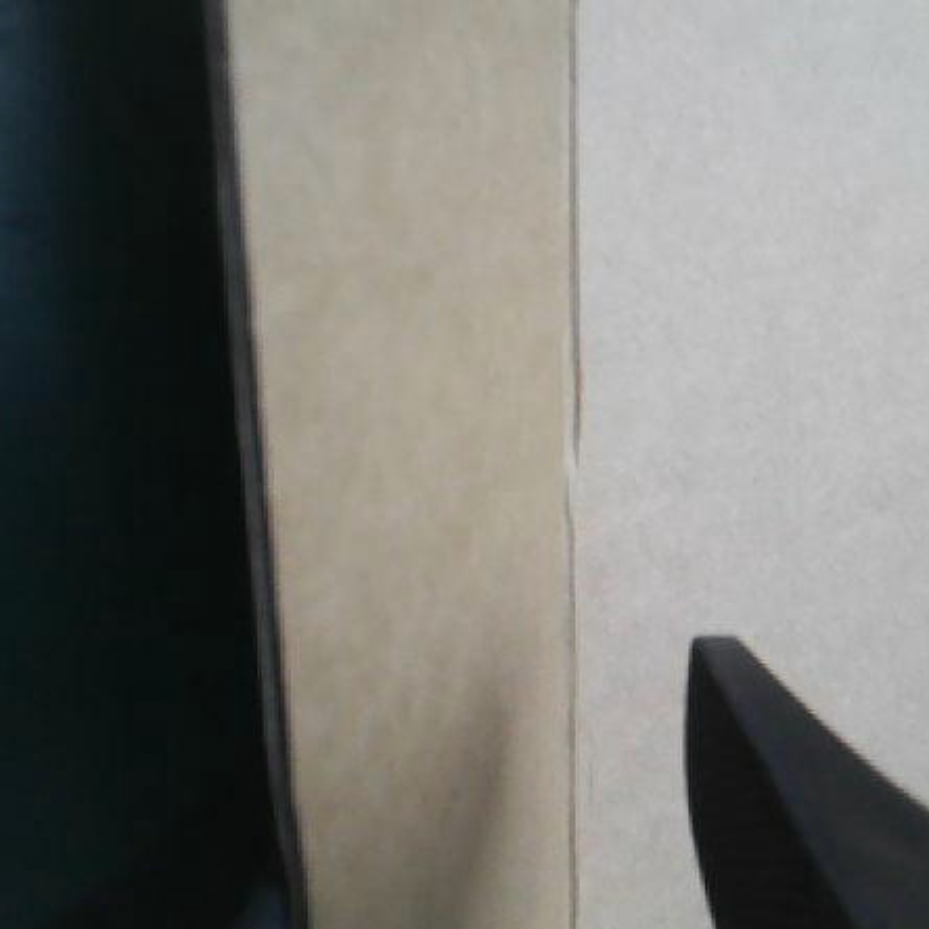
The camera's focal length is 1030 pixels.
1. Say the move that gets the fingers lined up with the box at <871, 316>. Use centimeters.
right by 6.6 and up by 2.5
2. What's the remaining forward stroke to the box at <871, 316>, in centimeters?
9.7
